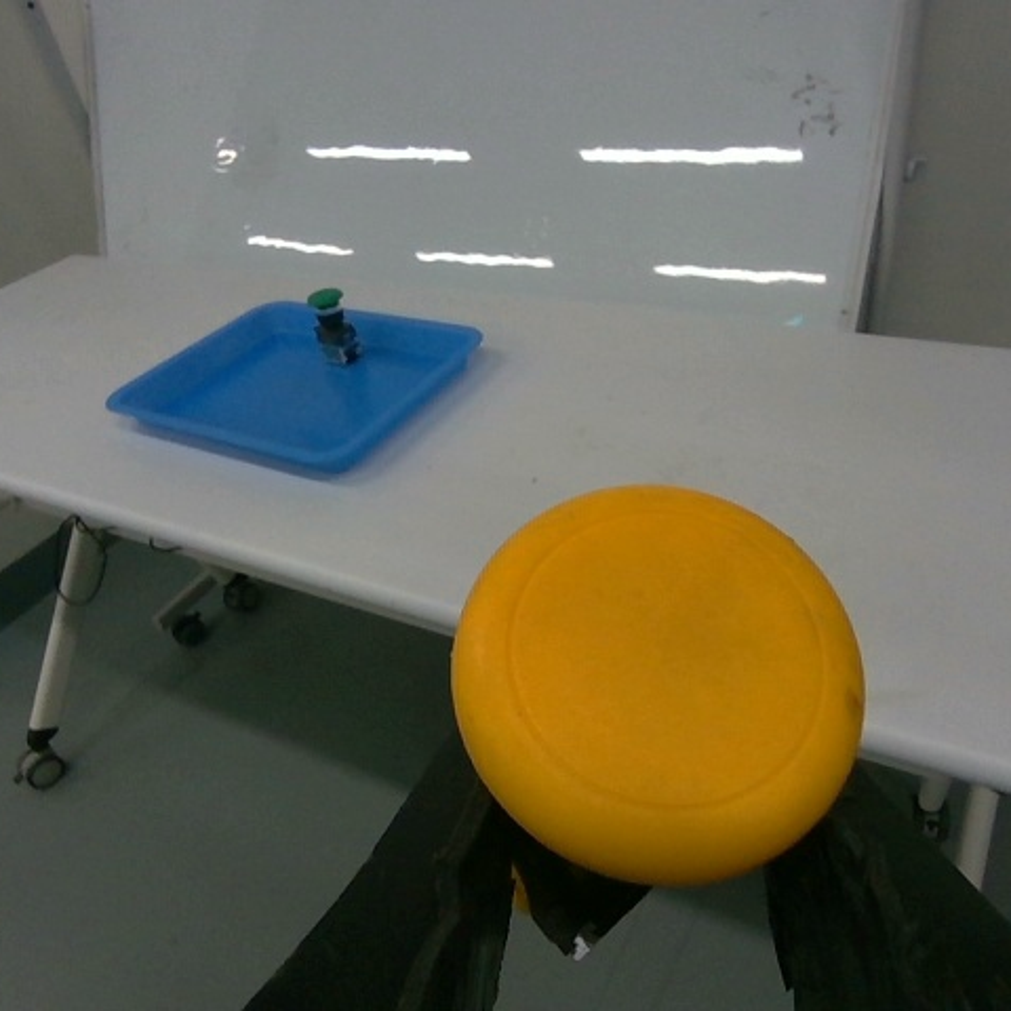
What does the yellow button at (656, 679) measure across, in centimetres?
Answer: It's about 3.7 cm across.
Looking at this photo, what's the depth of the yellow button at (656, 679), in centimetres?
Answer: The depth is 7.3 cm.
